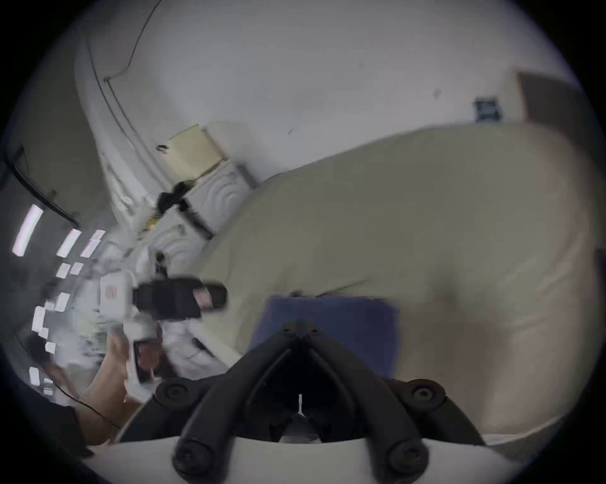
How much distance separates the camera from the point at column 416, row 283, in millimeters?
Approx. 235 millimeters

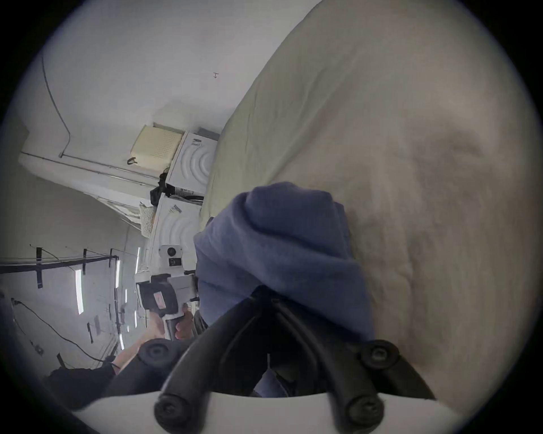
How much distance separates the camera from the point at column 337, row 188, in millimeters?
Approx. 103 millimeters

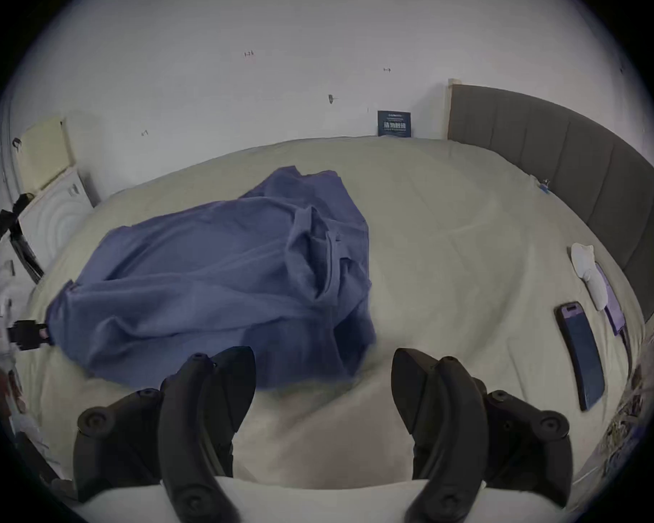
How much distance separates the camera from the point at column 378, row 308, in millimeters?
Approx. 181 millimeters

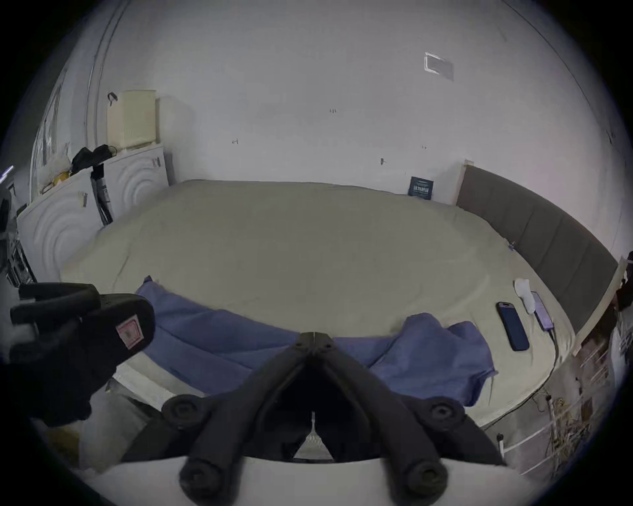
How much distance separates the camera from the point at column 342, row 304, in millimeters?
Approx. 333 millimeters

